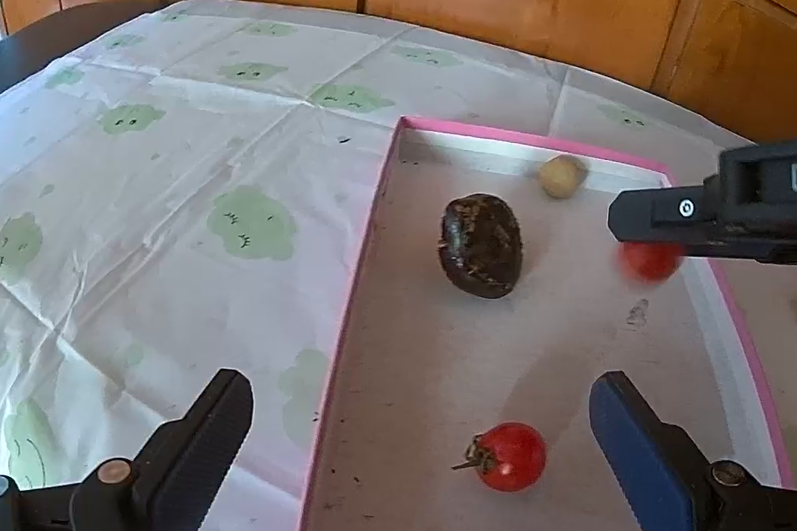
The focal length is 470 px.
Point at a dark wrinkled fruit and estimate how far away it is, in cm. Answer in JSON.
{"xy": [480, 232], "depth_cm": 20.4}
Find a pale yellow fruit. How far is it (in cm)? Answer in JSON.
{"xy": [560, 177], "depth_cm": 27.2}
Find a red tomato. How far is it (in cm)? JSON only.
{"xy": [509, 456], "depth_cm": 14.3}
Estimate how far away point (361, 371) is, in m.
0.186
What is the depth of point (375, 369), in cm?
18.7
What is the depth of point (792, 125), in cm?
42.3
